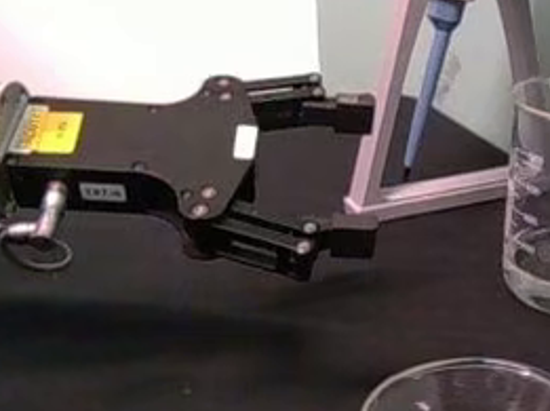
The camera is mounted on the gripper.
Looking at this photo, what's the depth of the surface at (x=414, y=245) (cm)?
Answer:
I'd estimate 53.3cm.
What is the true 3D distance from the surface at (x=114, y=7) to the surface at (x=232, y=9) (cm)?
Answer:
I'd say 14.0cm.
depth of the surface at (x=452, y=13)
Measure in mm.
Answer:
I'd estimate 450mm.
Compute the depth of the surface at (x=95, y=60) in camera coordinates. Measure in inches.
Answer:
I'd say 42.3in.
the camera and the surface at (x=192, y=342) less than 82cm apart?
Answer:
Yes
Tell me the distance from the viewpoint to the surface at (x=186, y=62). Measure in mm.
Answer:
Depth: 1098mm.
